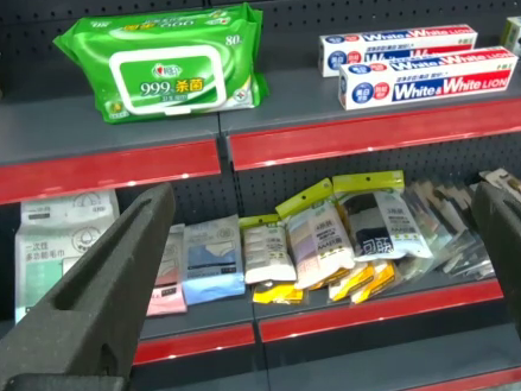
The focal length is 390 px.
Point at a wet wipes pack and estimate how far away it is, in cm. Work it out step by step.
Location: (214, 270)
Endpoints: (184, 263), (241, 256)
Apparent size = sqrt((241 - 184)^2 + (263 - 256)^2) = 57 px
Physical size ≈ 11.3 cm
Depth = focal length * physical size / apparent size = 390 * 11.3 / 57 = 77.3 cm
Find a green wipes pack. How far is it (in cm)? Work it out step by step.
Location: (166, 62)
Endpoints: (85, 72), (255, 56)
Apparent size = sqrt((255 - 85)^2 + (72 - 56)^2) = 171 px
Physical size ≈ 18.1 cm
Depth = focal length * physical size / apparent size = 390 * 18.1 / 171 = 41.3 cm
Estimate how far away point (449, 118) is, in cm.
45.8
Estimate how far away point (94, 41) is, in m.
0.393
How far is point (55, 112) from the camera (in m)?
0.491
